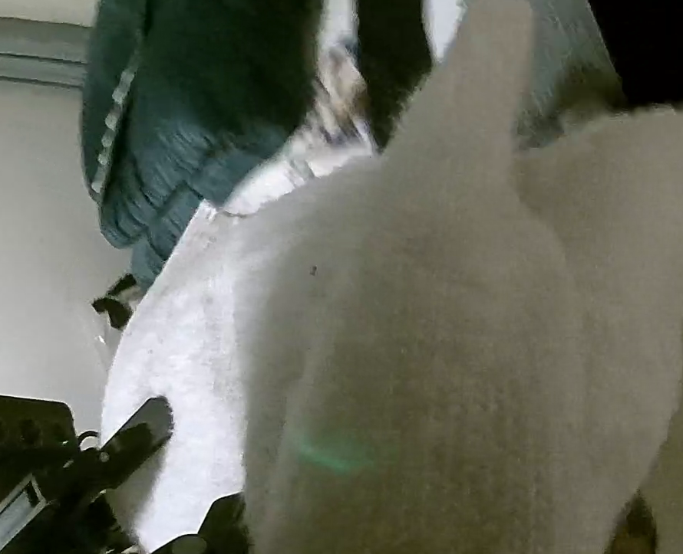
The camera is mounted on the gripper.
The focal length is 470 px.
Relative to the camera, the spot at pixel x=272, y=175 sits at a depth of 20 in.
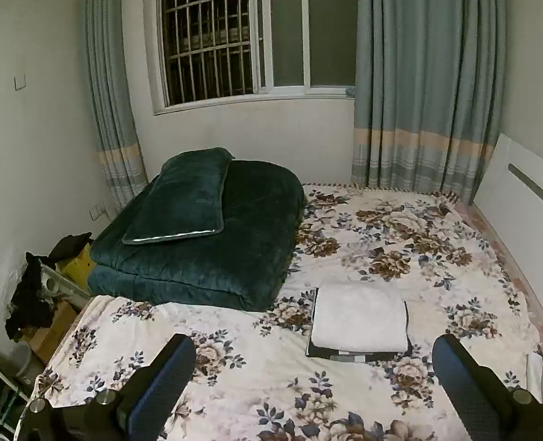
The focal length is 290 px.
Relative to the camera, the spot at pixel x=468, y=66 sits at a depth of 43 in.
